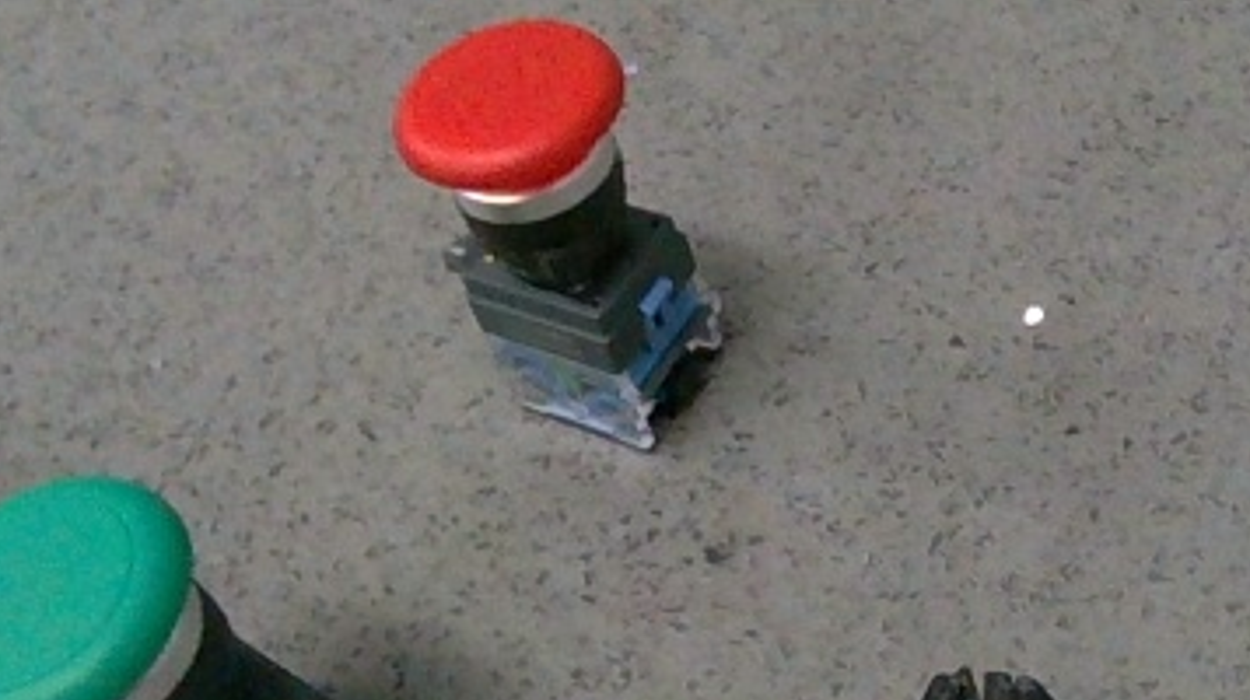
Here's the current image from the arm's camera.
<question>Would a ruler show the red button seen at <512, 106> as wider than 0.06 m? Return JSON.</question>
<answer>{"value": false}</answer>
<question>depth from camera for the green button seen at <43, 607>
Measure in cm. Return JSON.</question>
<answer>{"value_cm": 17.8}</answer>
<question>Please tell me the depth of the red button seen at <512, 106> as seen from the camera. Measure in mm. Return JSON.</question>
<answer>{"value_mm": 225}</answer>
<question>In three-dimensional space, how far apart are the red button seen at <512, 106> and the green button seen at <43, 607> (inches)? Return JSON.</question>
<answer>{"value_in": 4.0}</answer>
